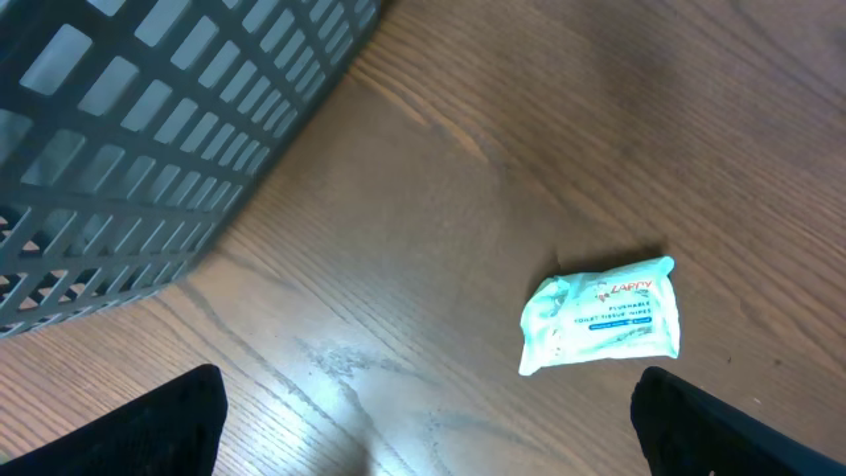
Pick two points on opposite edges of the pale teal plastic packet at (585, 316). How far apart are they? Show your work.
Physical size ≈ 12.0 cm
Opposite edges: (521, 324), (676, 306)
Size in pixels = sqrt((676 - 521)^2 + (324 - 306)^2) = 156 px
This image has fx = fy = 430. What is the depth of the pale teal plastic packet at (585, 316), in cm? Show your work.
Distance = focal length * physical size / size in pixels = 430 * 12.0 / 156 = 33.1 cm
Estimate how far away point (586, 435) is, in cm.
35.7
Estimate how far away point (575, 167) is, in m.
0.368
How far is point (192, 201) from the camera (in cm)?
28.3
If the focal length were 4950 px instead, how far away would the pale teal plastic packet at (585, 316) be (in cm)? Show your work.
Distance = focal length * physical size / size in pixels = 4950 * 12.0 / 156 = 380.8 cm
